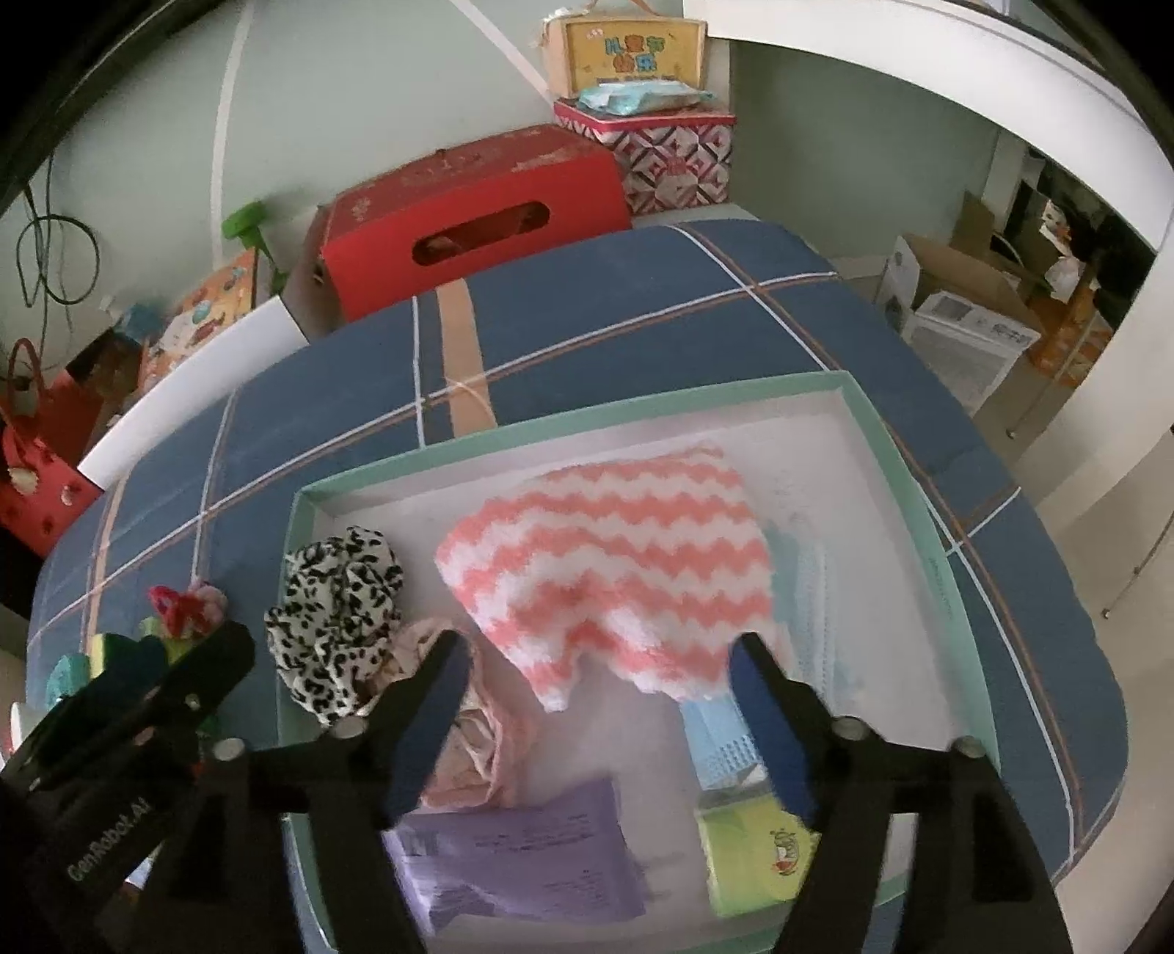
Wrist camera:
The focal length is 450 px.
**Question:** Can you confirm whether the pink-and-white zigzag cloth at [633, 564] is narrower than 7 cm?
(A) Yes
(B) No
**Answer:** B

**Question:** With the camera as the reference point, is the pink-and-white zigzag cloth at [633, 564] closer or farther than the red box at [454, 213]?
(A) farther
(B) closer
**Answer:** B

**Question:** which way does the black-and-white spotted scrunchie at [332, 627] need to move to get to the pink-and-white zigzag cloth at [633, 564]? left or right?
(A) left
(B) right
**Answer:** B

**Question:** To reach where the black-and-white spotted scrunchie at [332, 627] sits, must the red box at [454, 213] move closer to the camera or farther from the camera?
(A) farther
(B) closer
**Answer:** B

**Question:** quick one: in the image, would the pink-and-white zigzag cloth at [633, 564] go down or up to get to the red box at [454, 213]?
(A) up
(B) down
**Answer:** A

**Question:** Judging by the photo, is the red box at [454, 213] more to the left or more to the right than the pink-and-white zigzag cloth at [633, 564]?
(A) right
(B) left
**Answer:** B

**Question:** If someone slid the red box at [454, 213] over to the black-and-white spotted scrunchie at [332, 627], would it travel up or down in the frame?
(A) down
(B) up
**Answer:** A

